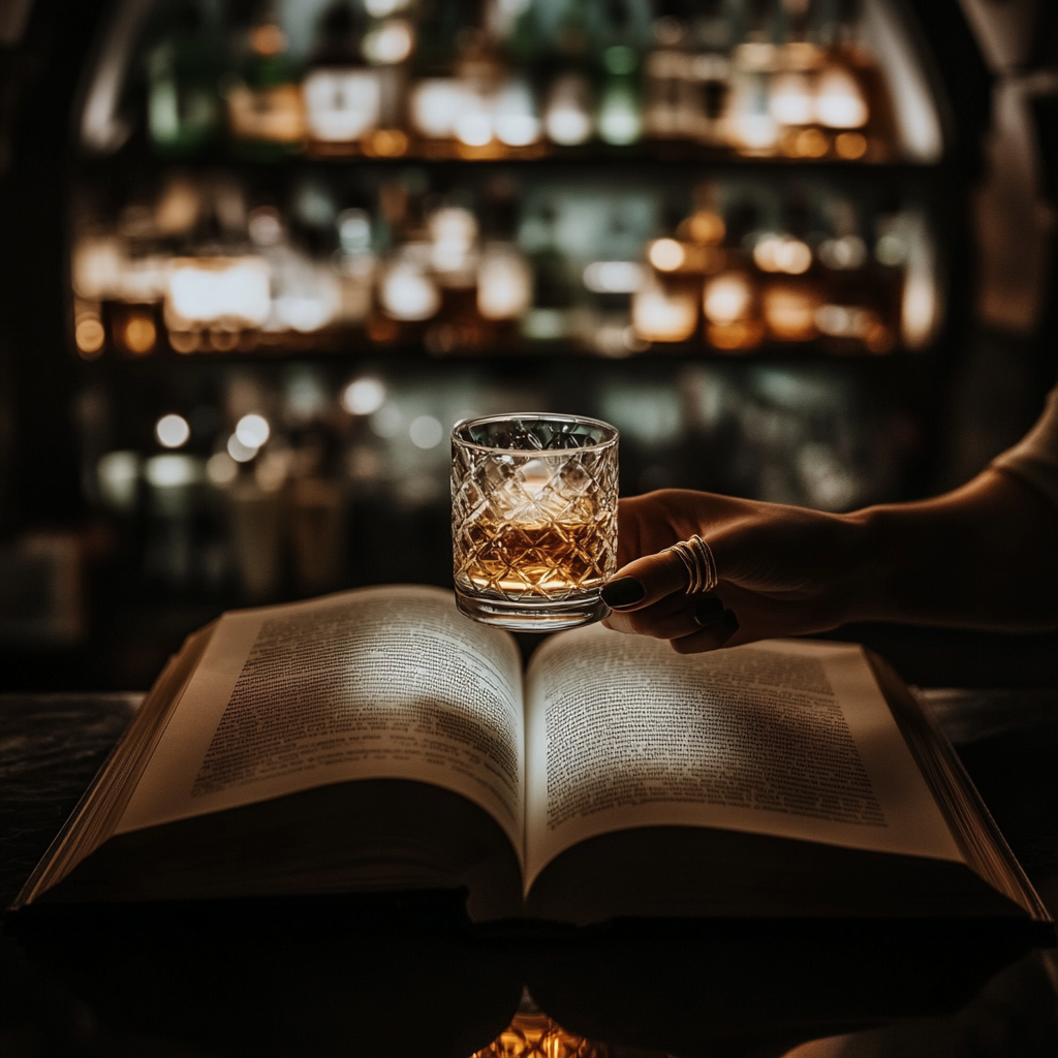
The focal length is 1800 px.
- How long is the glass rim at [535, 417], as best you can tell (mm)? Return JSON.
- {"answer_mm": 82}
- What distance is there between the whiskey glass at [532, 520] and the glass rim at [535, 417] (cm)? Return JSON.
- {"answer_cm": 7.5}
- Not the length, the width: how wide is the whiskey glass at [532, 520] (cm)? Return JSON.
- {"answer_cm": 7.7}
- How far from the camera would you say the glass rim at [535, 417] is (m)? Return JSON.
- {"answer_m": 0.900}
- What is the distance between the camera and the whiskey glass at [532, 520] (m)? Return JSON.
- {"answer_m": 0.846}
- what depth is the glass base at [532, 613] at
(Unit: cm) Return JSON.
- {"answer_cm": 84.6}
